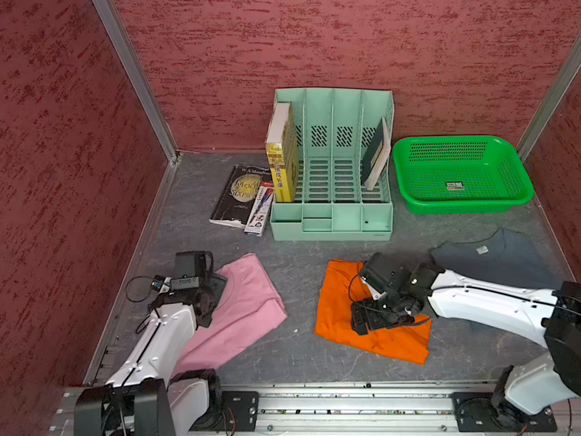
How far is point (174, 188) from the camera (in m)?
1.144
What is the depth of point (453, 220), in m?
1.067
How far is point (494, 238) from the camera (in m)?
1.016
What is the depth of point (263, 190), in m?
1.084
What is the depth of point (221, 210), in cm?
106.3
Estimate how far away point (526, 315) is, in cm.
47.6
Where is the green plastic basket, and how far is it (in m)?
(435, 175), 1.171 m
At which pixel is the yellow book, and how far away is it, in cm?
(283, 154), 89.7 cm
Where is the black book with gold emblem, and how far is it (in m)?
(233, 205), 1.068 m
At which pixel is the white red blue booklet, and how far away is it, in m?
(261, 207), 1.047 m
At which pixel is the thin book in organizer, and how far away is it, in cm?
(376, 158), 103.2 cm
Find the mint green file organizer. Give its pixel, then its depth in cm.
(345, 154), 117.2 cm
